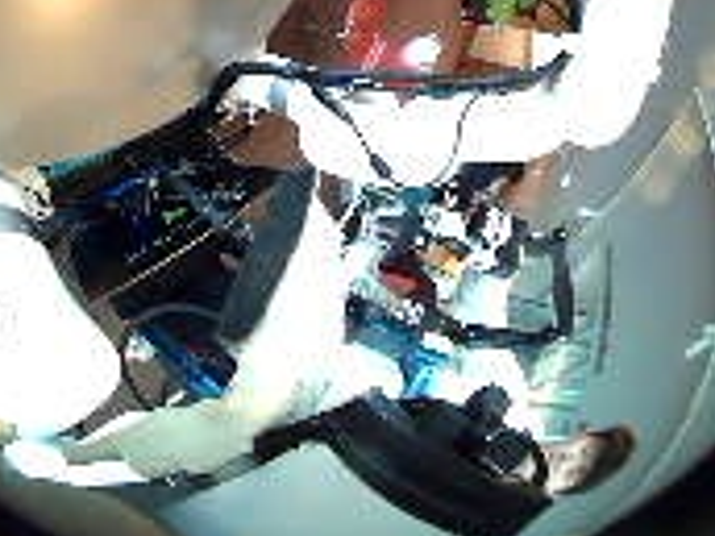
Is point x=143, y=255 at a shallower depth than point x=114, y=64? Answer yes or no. No.
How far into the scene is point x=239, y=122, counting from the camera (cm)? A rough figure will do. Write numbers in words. Fifty-four centimetres.
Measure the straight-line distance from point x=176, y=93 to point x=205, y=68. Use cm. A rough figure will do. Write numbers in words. Six centimetres.
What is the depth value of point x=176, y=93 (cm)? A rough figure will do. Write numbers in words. Thirty-four centimetres.
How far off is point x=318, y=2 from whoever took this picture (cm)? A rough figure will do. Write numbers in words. One hundred thirty-six centimetres.
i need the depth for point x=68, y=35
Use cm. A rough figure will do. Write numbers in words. Eighteen centimetres.
